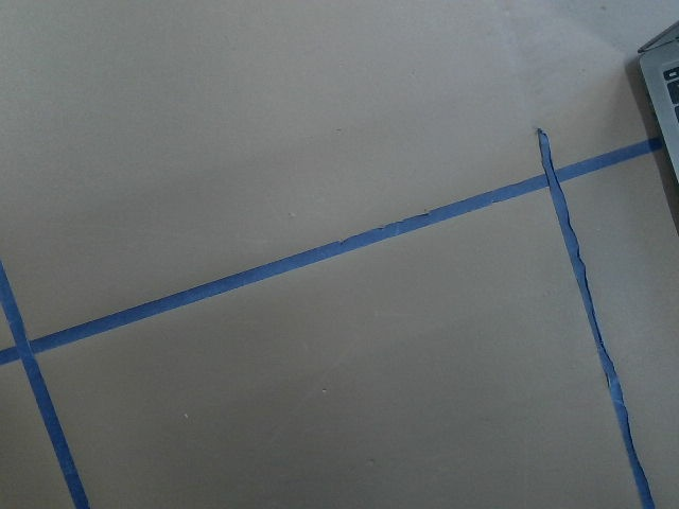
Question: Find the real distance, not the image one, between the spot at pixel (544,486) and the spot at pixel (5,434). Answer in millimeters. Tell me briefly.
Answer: Best guess: 400 millimetres.

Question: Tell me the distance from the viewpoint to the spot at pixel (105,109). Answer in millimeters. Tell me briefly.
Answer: About 349 millimetres from the camera.

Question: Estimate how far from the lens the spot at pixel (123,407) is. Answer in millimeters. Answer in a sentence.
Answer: I'd say 355 millimetres.

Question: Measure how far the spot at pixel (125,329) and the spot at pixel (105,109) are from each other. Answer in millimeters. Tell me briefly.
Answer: 157 millimetres or so.

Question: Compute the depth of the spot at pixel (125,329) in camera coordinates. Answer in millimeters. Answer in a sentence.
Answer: The camera is 354 millimetres from the spot at pixel (125,329).

